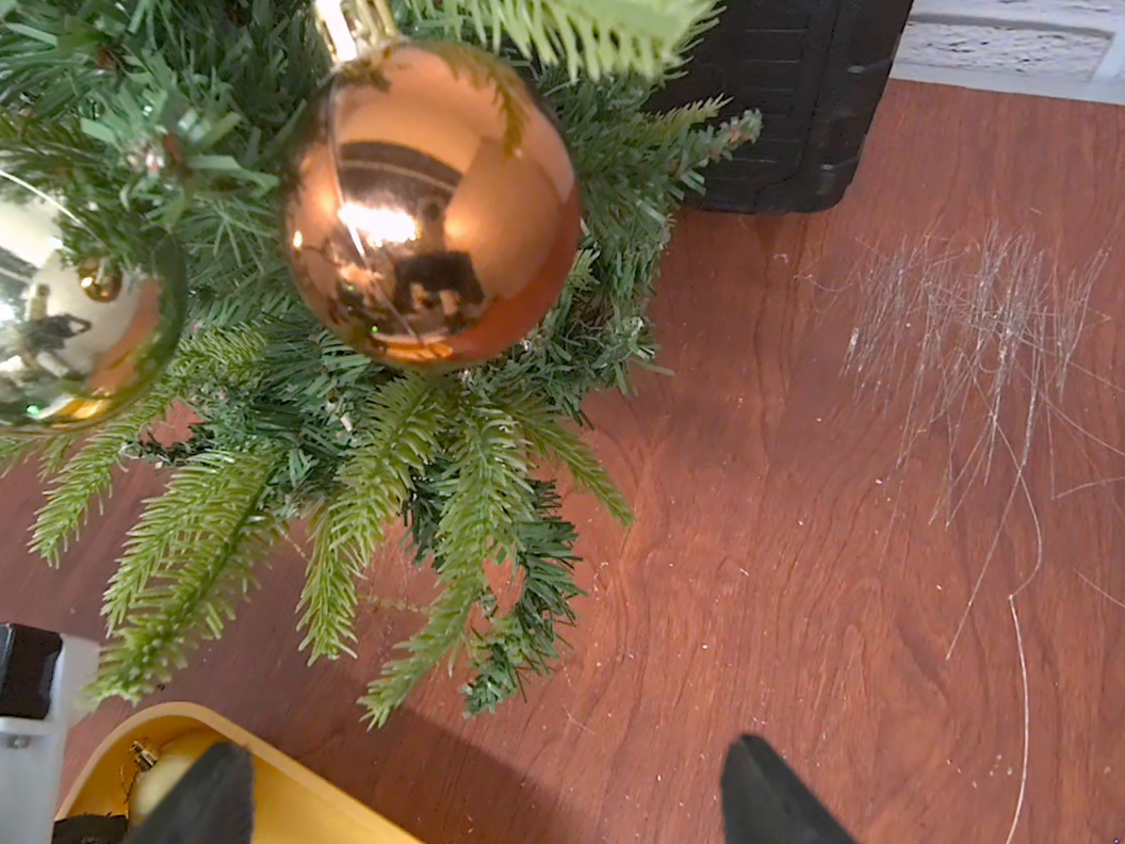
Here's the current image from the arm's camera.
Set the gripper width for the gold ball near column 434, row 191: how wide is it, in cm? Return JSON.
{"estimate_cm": 4.4}
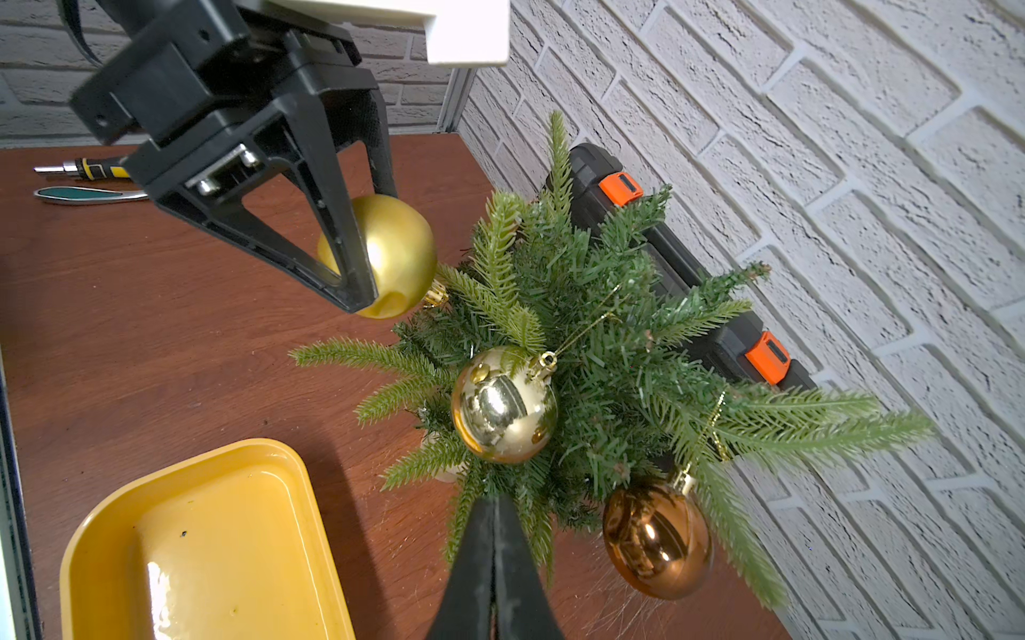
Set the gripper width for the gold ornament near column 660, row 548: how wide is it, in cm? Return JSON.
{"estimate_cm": 4.7}
